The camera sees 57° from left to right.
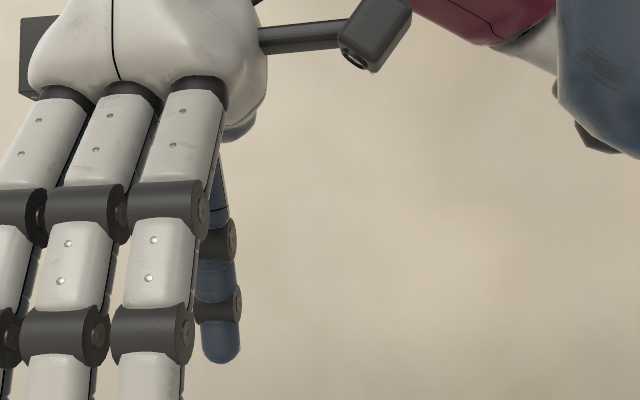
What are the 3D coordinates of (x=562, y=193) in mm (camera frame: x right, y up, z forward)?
(481, 13, 1162)

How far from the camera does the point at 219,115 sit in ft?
0.61

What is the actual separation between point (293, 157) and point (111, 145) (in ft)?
3.47

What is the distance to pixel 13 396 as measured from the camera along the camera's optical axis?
122.7cm

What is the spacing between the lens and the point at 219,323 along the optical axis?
280mm

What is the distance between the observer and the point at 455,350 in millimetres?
1147

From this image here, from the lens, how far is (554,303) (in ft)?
3.74

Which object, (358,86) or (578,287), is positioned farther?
(358,86)

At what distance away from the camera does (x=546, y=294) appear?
1.14 m

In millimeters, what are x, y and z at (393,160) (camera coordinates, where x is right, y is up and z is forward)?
(151, 81, 1204)

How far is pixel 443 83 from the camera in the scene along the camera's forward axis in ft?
3.98

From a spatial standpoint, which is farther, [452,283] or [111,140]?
[452,283]

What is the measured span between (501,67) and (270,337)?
72.7cm

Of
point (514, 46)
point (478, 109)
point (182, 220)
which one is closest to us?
point (182, 220)

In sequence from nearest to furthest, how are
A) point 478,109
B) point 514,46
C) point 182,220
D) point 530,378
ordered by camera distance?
point 182,220 → point 514,46 → point 530,378 → point 478,109

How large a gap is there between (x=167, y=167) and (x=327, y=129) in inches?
42.33

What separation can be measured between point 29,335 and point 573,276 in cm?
115.3

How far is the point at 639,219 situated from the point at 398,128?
1.645 ft

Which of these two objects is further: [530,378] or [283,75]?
[283,75]

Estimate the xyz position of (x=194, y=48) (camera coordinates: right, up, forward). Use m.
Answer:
(-0.039, 0.048, 0.184)

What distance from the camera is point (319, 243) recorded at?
1.20 m

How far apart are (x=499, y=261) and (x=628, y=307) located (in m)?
0.25

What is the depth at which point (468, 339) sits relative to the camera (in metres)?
1.15
